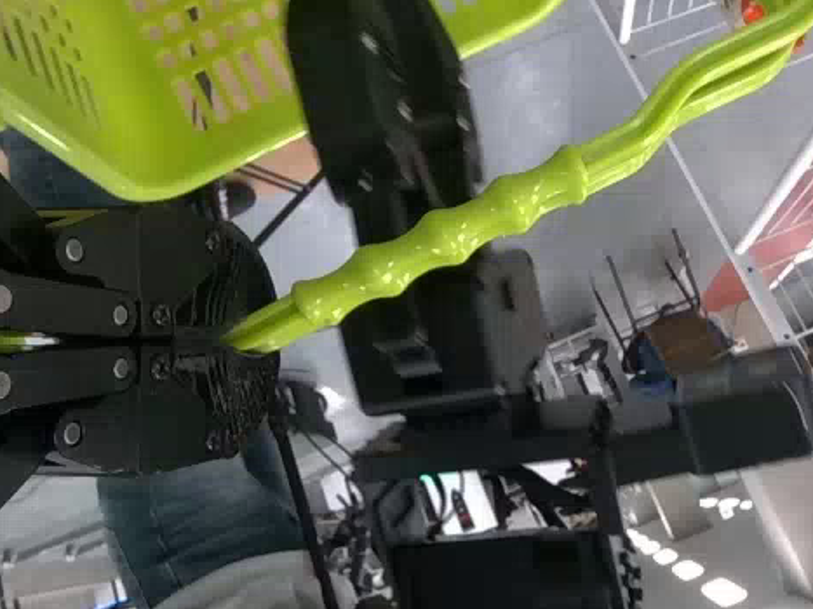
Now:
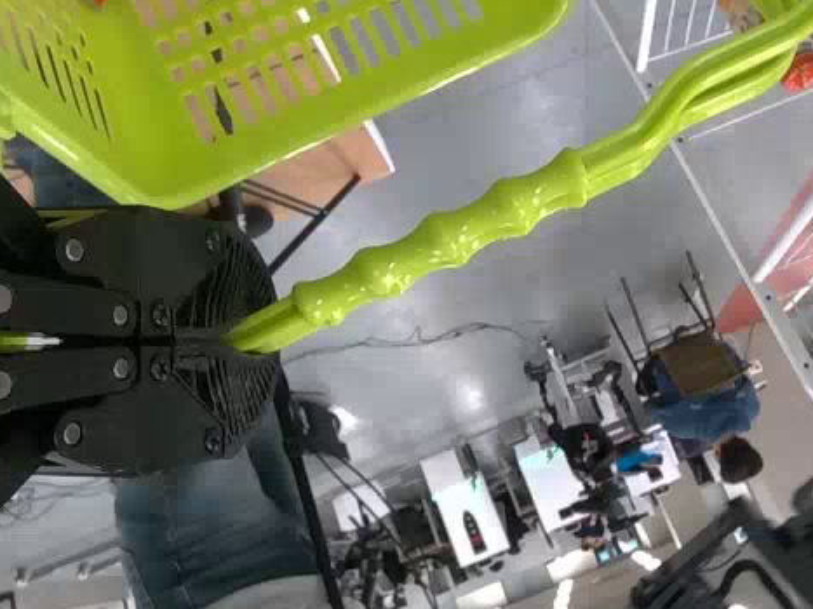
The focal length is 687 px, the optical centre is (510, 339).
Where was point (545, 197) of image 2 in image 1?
moved
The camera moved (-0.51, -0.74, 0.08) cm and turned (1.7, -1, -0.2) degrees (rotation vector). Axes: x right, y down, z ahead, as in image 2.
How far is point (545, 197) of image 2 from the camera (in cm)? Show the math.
Match in image 1: it moved, so can't triangulate
Depth ≈ 18.1 cm
